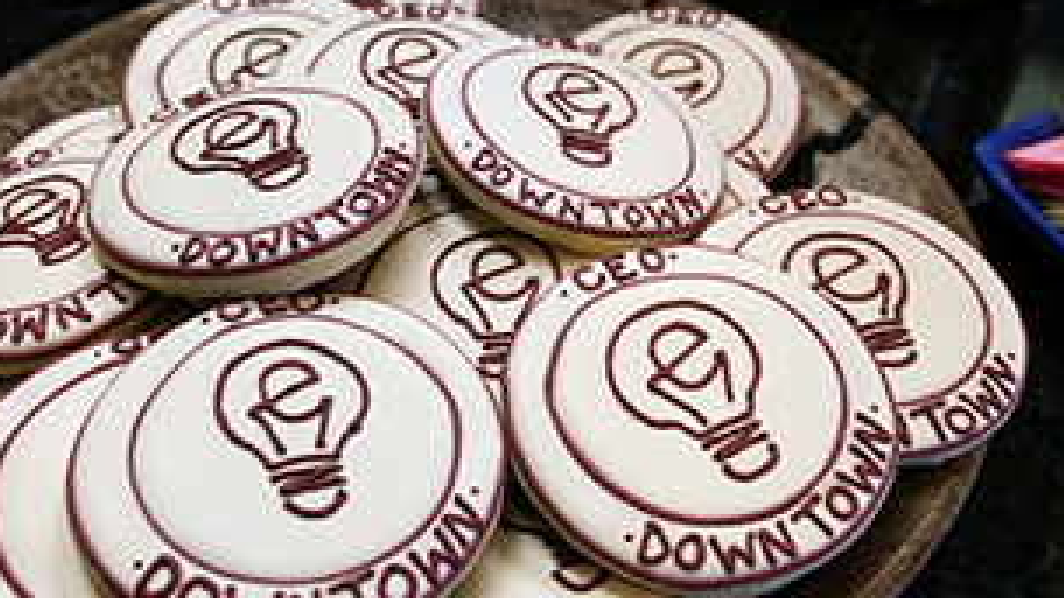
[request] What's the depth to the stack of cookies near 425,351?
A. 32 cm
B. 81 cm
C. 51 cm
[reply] A. 32 cm
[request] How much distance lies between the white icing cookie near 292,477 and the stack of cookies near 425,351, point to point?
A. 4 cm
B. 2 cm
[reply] A. 4 cm
